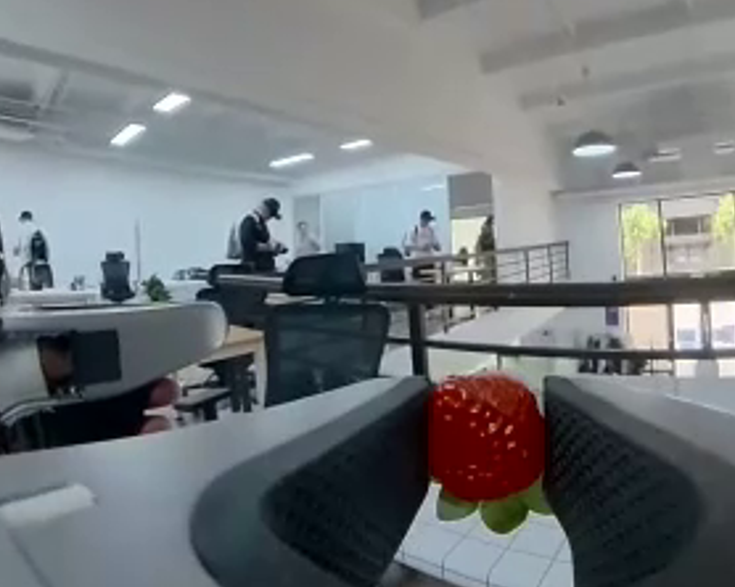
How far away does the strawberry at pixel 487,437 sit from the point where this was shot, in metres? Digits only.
0.105
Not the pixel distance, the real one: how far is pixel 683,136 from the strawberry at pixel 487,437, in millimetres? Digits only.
6864
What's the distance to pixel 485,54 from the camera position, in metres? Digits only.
4.444
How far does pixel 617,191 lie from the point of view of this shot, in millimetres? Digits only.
5420
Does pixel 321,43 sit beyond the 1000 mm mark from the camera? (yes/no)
Yes
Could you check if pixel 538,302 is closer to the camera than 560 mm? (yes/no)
No
